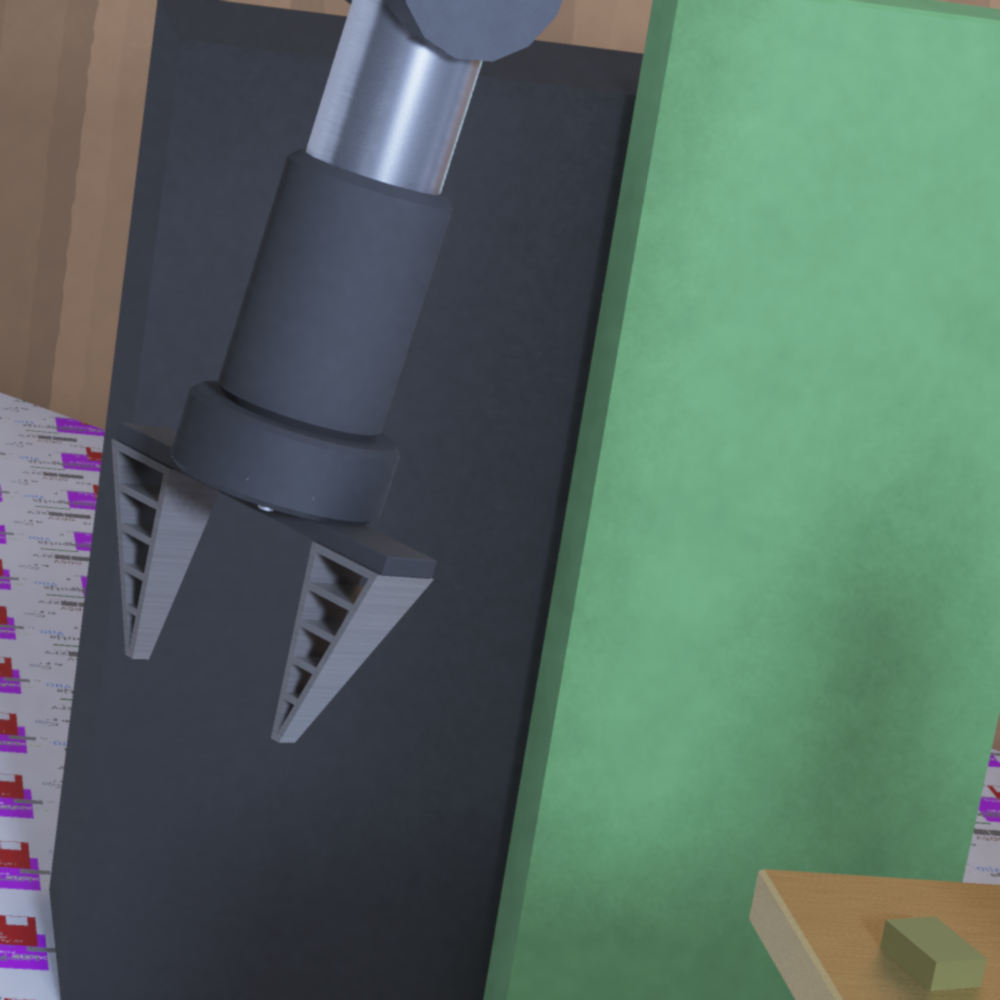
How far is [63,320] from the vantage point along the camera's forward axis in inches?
184.60

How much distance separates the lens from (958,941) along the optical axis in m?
1.379

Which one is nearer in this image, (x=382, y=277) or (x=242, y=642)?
(x=382, y=277)

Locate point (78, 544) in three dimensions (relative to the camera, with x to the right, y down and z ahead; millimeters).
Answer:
(-566, 60, 4168)

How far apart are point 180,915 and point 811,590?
668 mm

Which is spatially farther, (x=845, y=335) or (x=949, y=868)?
(x=949, y=868)

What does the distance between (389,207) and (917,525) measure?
190.7 cm

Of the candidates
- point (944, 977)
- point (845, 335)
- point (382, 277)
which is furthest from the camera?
point (845, 335)

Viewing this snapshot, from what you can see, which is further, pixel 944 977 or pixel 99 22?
pixel 99 22

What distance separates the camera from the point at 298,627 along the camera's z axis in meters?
0.932

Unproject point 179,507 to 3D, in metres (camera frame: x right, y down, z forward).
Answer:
(-0.101, 0.002, 0.974)

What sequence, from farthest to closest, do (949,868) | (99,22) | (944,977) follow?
(99,22) → (949,868) → (944,977)

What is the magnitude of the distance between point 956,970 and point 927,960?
0.014 metres

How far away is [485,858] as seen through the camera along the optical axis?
2.945m

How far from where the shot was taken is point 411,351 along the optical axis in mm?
2769

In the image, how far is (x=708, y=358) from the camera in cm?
268.6

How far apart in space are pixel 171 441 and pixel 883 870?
78.43 inches

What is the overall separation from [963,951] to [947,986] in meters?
0.018

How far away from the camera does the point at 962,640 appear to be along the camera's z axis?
2.819 metres

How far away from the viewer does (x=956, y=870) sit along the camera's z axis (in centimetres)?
289.5

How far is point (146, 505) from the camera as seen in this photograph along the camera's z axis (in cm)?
99.0

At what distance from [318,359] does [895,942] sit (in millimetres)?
569

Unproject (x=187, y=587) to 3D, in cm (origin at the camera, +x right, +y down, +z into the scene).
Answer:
(-28.2, 7.9, 280.3)
